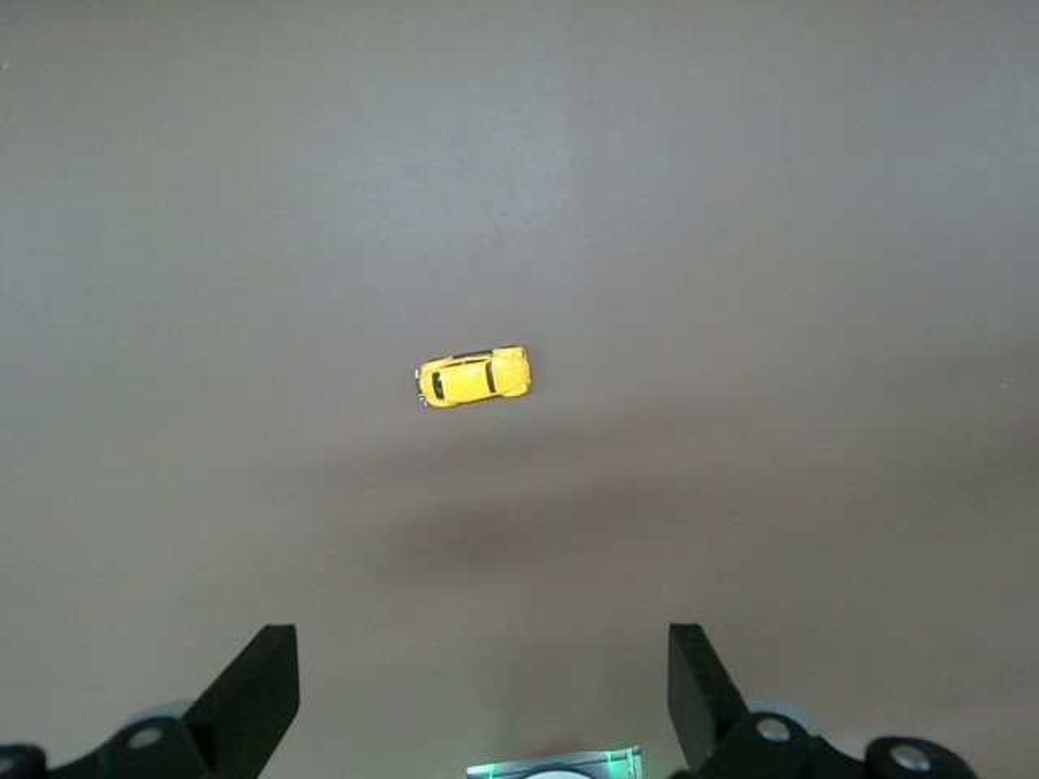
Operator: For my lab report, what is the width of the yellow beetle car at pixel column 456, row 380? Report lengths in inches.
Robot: 1.9 in
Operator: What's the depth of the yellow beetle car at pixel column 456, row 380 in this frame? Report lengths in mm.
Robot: 586 mm
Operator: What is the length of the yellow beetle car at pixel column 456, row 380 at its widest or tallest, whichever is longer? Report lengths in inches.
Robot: 4.3 in
